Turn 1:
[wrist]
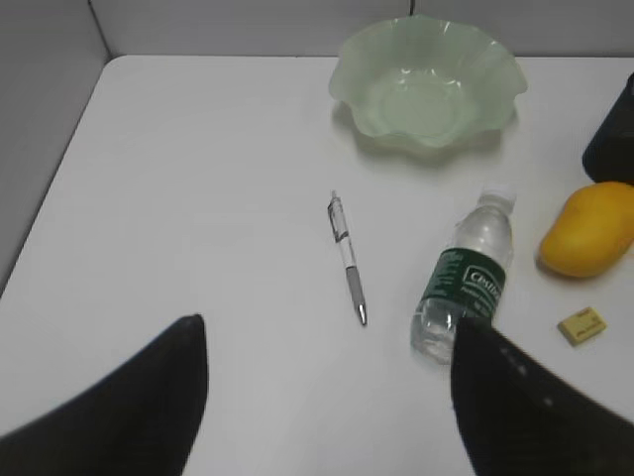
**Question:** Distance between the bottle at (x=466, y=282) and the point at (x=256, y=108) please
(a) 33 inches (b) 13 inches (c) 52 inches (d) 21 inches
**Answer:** b

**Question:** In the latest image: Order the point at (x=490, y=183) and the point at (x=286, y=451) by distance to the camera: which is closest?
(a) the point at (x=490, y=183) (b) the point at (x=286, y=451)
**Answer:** b

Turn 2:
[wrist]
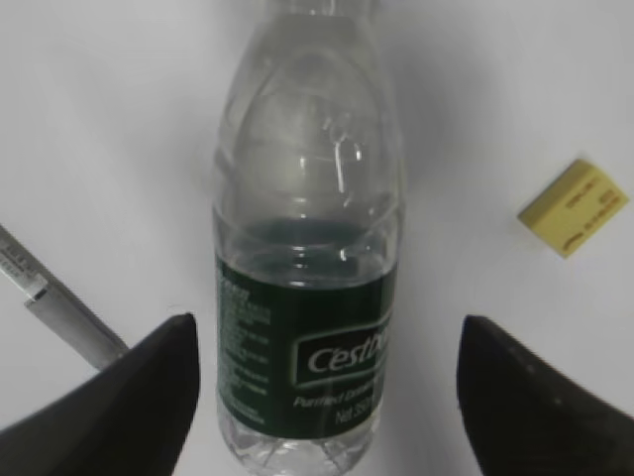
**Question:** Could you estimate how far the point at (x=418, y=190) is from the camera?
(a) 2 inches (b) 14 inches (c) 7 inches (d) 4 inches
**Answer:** c

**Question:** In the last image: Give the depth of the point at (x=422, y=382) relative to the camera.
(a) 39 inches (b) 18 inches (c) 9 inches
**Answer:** c

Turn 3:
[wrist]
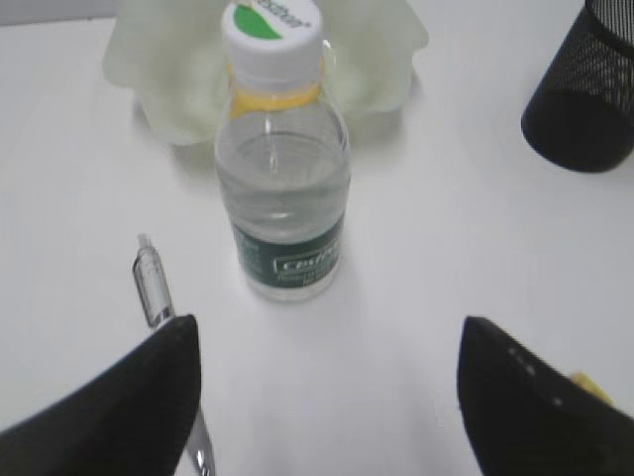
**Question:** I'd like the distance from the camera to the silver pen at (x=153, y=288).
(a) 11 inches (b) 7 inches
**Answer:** a

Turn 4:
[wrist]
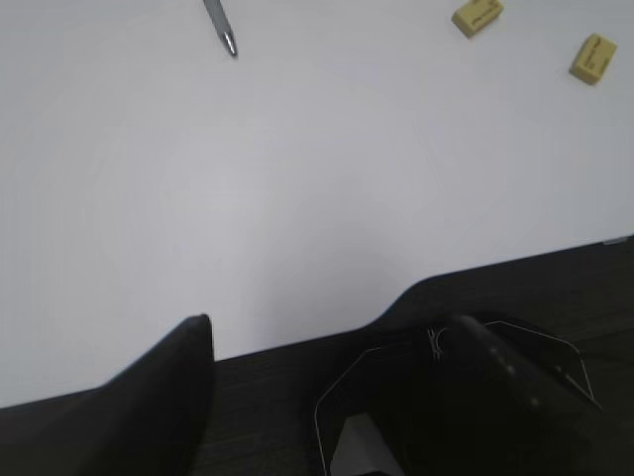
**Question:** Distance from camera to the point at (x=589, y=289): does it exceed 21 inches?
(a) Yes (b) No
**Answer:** a

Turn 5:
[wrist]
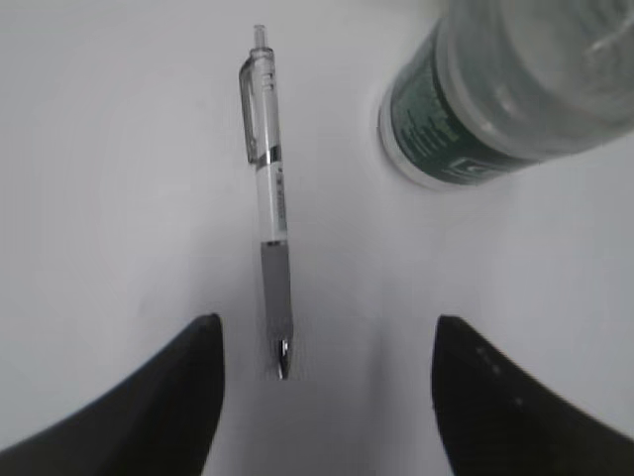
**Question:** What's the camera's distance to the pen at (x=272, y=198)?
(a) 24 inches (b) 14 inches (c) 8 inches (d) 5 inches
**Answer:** c

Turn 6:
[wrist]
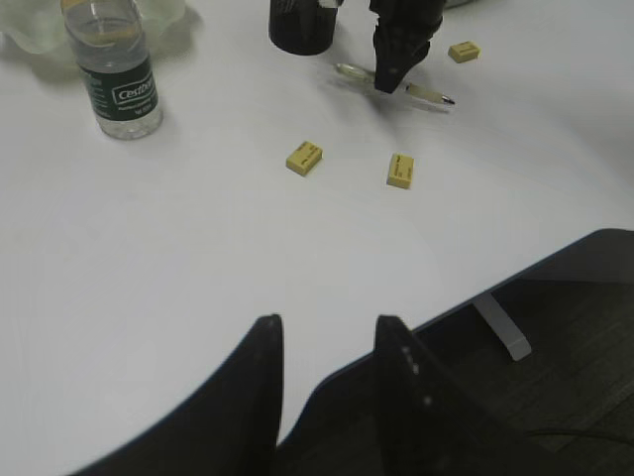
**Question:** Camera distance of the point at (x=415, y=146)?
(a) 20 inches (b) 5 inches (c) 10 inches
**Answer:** a

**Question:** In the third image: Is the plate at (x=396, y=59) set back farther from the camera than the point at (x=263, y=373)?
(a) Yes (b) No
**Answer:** a

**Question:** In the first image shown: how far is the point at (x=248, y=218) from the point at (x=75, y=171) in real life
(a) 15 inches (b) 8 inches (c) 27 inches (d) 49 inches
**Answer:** b

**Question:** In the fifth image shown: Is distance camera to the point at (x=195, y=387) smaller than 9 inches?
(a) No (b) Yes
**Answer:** b

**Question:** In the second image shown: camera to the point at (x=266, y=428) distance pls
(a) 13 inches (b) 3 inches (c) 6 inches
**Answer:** c

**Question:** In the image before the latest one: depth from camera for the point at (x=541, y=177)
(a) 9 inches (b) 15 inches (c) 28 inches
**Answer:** a

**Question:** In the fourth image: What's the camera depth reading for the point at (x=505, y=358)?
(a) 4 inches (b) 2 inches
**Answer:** a

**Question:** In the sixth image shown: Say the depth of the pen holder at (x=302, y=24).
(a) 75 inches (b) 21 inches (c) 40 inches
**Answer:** b

